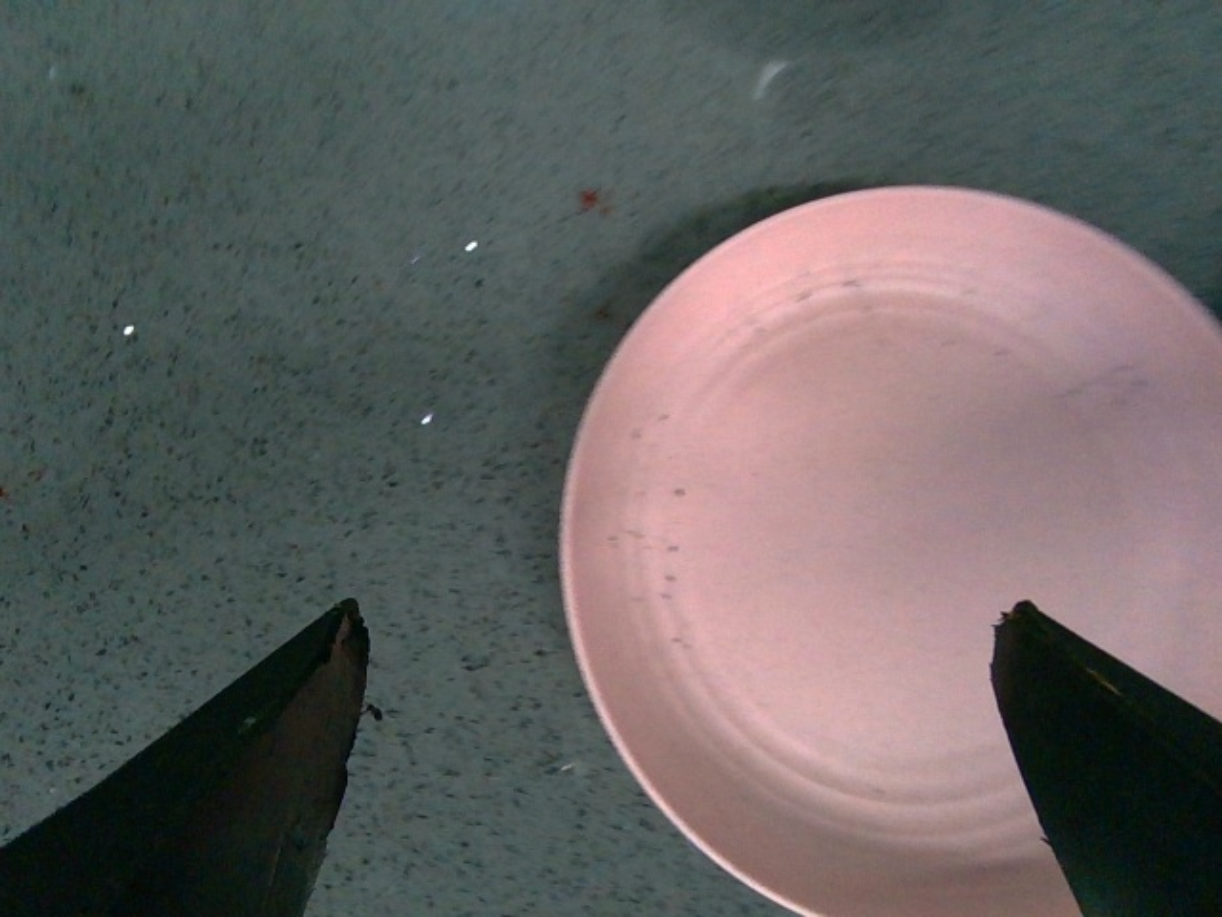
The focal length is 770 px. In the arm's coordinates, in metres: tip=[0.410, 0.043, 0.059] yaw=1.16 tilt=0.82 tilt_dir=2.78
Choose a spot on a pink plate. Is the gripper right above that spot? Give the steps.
Pink plate: at (909, 411)
Spot straight below the gripper: (653, 670)
Error right in the image ≈ 0.087 m
Error up in the image ≈ 0.087 m
Image right, in the arm's axes = (cos(yaw), sin(yaw)) = (cos(1.16), sin(1.16)) = (0.399, 0.917)
Image up, in the arm's axes = (-sin(yaw), cos(yaw)) = (-0.917, 0.399)
Move = error right × image right + error up × image up = 0.087 × (0.399, 0.917) + 0.087 × (-0.917, 0.399) = (-0.045, 0.114) m
Target = tip + move = (0.410, 0.043) + (-0.045, 0.114) = (0.365, 0.157) m
Distance to move = √((-0.045)² + 0.114²) = 0.123 m
Lined up (within 0.02 m)? 0.123 ≥ 0.02, so no
